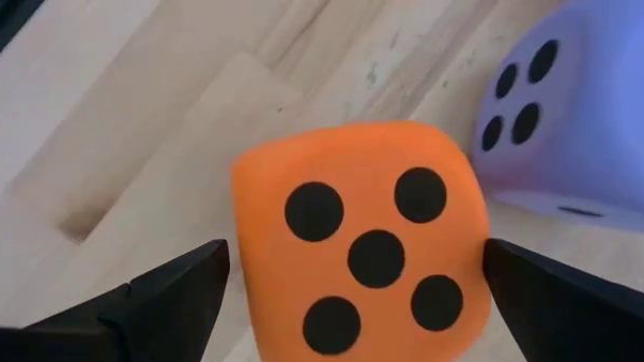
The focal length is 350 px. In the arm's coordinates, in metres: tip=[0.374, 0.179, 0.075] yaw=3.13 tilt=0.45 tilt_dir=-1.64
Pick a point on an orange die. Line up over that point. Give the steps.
Orange die: pixel (362, 257)
Where the gripper would land: (355, 254)
Gap right in the image: about 0.000 m
Gap up in the image: about 0.000 m
Image right, in the arm's axes = (cos(yaw), sin(yaw)) = (cos(3.13), sin(3.13)) = (-1.000, 0.012)
Image up, in the arm's axes = (-sin(yaw), cos(yaw)) = (-0.012, -1.000)
Move = gap right * image right + gap up * image up = 0.000 * (-1.000, 0.012) + 0.000 * (-0.012, -1.000) = (0.000, 0.000) m
New position = tip + move = (0.374, 0.179) + (0.000, 0.000) = (0.374, 0.179) m
Distance to move = sqrt(0.000^2 + 0.000^2) = 0.000 m
Lined up already (within 0.02 m)? 0.000 < 0.02, so yes
